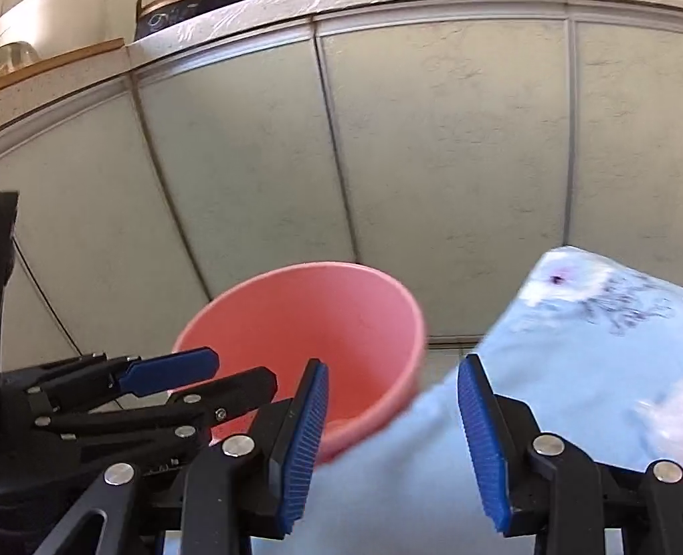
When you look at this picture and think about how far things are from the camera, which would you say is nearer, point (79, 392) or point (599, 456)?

Going with point (79, 392).

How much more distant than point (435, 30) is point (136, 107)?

Close to 16.6 cm.

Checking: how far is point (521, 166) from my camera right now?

Its depth is about 62.0 cm.

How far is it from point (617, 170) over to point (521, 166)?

It comes to 17.9 cm.

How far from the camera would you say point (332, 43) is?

Looks like 56.8 cm.

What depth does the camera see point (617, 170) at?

Roughly 57.4 cm.

